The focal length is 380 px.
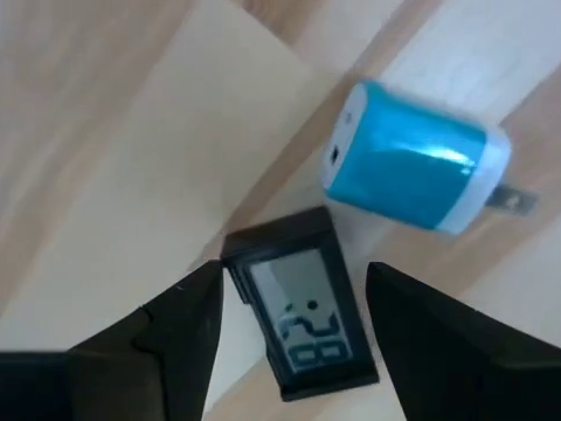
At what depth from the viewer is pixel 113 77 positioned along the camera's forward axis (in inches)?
3.96

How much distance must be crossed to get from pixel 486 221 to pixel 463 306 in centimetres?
5.0

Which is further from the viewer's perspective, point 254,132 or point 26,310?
point 26,310

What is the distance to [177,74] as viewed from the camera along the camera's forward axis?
100mm

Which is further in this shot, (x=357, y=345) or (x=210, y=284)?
(x=357, y=345)

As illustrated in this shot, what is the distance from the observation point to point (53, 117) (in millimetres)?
104

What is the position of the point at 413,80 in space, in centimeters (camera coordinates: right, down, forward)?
(3.5, -3.4, 10.1)

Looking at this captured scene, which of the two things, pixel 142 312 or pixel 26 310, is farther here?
pixel 26 310

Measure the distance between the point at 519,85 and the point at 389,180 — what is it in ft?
0.170

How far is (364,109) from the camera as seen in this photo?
0.079 metres

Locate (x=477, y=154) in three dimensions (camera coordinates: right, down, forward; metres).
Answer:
(0.040, -0.011, 0.079)

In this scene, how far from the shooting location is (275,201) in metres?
0.114

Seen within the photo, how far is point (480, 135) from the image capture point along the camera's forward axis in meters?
0.080

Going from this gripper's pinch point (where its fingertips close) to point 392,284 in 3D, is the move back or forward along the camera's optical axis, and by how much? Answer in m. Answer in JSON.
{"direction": "back", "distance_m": 0.021}

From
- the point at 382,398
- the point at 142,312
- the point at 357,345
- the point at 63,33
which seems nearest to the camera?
the point at 142,312

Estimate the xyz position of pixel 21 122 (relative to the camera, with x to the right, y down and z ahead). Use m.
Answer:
(-0.075, -0.025, 0.105)

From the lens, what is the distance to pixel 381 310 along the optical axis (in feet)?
0.311

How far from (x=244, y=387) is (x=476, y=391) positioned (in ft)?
0.328

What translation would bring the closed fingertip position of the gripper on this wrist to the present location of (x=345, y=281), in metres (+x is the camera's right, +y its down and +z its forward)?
(0.014, 0.001, 0.000)

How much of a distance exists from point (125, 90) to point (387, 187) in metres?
0.074

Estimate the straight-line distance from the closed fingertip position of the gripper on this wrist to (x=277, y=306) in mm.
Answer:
11

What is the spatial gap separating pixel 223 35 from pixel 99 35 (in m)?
0.033

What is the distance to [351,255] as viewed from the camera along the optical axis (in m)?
0.121

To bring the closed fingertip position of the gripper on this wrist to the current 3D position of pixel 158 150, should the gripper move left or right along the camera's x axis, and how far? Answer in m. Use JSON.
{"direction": "left", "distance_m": 0.040}

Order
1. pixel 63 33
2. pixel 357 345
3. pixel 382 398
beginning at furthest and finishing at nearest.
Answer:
pixel 382 398
pixel 357 345
pixel 63 33

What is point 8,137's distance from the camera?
0.348 ft

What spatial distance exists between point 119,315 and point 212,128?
0.074 metres
